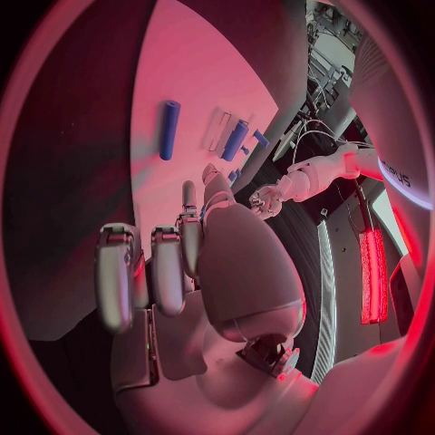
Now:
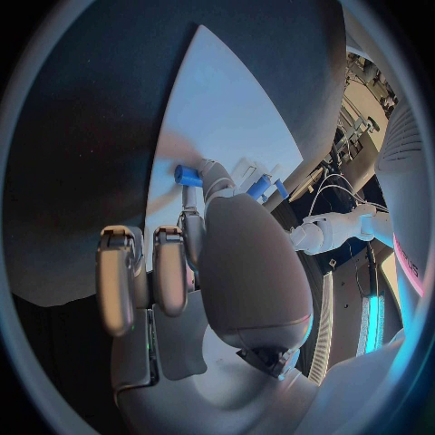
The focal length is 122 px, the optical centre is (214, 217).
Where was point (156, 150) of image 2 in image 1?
[133, 109]
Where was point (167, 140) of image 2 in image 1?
[142, 96]
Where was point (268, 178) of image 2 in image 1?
[245, 124]
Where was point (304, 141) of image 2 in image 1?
[275, 88]
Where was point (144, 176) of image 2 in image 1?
[125, 140]
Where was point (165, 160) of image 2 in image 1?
[143, 118]
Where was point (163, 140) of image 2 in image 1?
[139, 97]
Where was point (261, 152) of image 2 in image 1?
[234, 100]
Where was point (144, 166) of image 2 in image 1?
[124, 129]
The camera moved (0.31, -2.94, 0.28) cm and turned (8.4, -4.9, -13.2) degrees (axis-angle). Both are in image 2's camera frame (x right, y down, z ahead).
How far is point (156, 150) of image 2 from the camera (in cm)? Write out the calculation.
Same point in image 1: (133, 109)
Lens distortion: too large to triangulate
Estimated depth ~ 8.5 cm
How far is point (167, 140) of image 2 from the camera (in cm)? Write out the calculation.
Same point in image 1: (142, 96)
Lens distortion: too large to triangulate
Estimated depth ~ 8.3 cm
